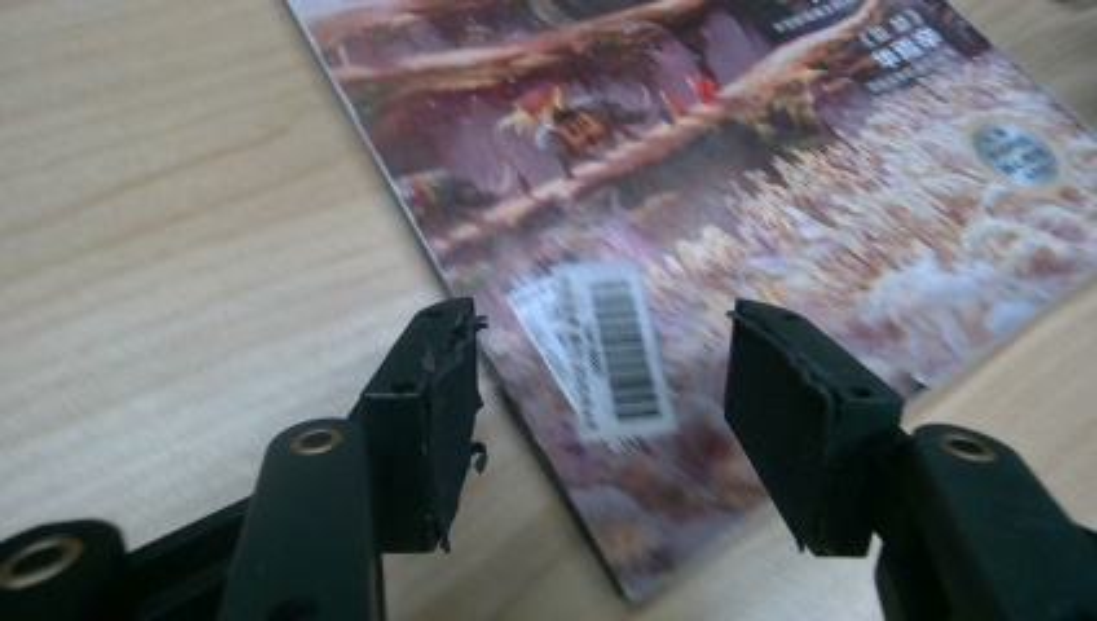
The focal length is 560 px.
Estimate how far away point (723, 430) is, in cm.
12.1
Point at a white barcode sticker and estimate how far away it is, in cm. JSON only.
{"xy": [609, 350], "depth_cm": 12.6}
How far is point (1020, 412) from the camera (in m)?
0.132
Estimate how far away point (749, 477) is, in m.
0.116
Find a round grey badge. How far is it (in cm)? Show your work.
Pixel: (1018, 153)
Opposite edges: (976, 132), (1057, 177)
Apparent size = √((1057 − 976)² + (177 − 132)²) = 93 px
Real size ≈ 2.7 cm
Depth = focal length × real size ÷ apparent size = 560 × 2.7 ÷ 93 = 16.3 cm
